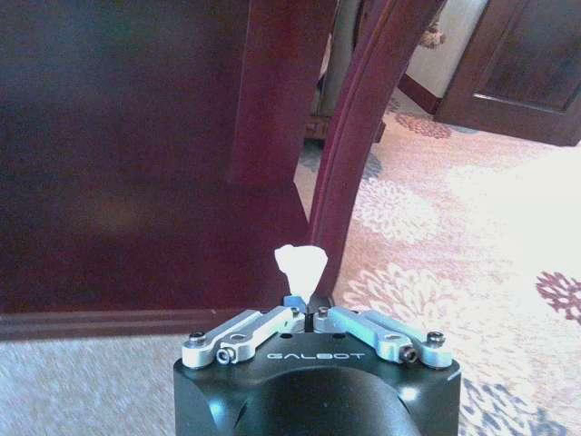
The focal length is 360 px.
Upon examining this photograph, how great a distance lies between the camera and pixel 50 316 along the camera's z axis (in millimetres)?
534

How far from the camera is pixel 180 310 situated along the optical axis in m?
0.583

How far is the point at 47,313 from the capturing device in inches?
20.96

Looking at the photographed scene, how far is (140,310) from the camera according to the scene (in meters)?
0.567

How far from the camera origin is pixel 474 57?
1.622m

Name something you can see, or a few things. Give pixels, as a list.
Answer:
- crumpled white scrap (300, 269)
